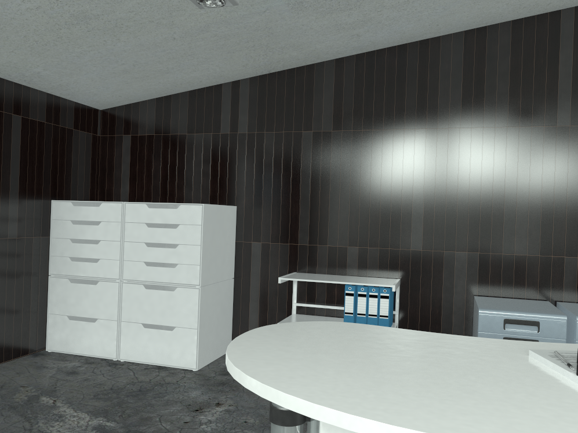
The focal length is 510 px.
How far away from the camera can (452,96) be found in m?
3.67

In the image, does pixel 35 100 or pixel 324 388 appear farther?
pixel 35 100

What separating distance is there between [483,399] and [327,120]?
309 centimetres

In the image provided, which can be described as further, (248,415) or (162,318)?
(162,318)

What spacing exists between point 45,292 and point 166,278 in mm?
1079

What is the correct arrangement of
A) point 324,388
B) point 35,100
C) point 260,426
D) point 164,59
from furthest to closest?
point 35,100 > point 164,59 > point 260,426 > point 324,388

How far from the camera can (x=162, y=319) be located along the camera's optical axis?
3650mm

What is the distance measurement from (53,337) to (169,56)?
7.53 feet

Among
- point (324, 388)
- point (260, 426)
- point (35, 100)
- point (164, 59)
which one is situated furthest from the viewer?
point (35, 100)

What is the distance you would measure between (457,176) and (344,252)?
0.97 metres

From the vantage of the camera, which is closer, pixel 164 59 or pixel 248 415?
pixel 248 415

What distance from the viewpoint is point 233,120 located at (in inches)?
164

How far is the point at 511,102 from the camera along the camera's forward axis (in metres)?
3.55

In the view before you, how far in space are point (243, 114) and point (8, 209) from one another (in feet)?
6.09

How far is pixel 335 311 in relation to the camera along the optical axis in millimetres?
3893

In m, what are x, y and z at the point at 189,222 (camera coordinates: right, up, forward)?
(-0.70, -0.04, 3.58)

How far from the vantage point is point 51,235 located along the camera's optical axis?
392 centimetres

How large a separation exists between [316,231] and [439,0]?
5.83 feet

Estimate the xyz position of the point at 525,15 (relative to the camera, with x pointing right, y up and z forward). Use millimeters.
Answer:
(1619, 1379, 3530)

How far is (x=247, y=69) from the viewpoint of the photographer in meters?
3.95

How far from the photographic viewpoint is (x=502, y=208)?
11.6 ft

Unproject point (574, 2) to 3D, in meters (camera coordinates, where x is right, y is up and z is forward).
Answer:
(1.89, 1.42, 3.41)

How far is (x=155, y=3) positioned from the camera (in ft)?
9.07
